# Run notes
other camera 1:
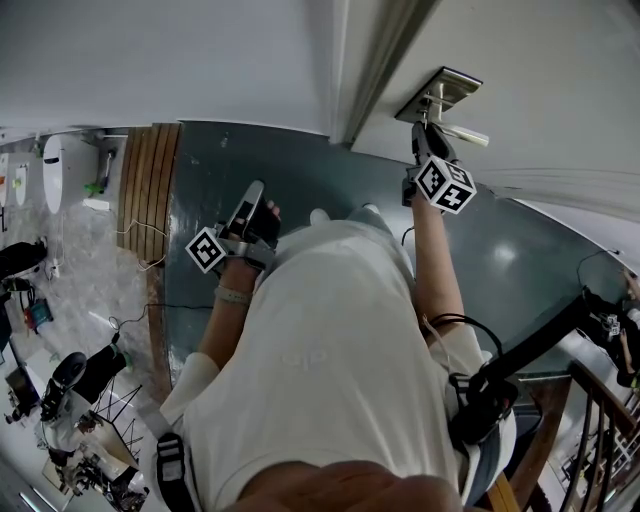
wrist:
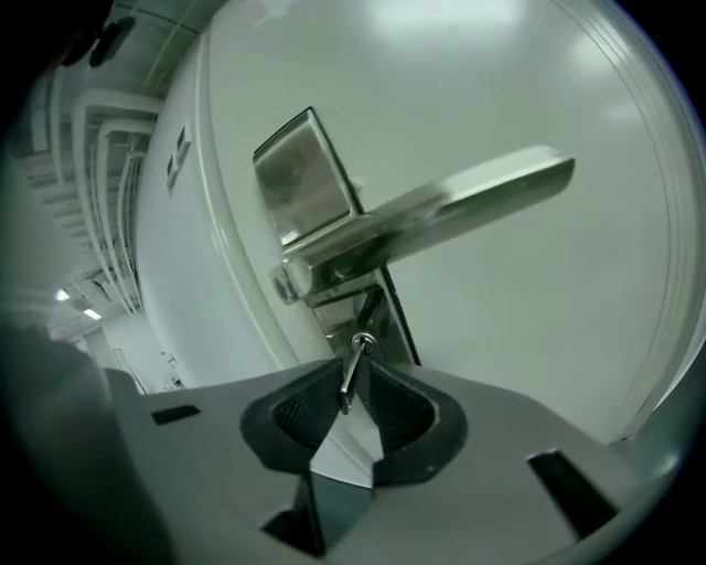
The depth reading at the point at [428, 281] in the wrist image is 11.7 cm.
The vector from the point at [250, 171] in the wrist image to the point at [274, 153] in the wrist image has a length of 4.6 cm.
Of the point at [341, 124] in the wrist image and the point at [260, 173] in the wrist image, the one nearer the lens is the point at [341, 124] in the wrist image.
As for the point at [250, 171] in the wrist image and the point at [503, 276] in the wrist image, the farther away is the point at [250, 171] in the wrist image.
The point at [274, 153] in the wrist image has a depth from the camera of 11.7 cm.
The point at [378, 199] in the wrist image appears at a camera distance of 11.3 cm.
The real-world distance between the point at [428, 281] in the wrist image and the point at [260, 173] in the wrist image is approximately 17.1 cm.
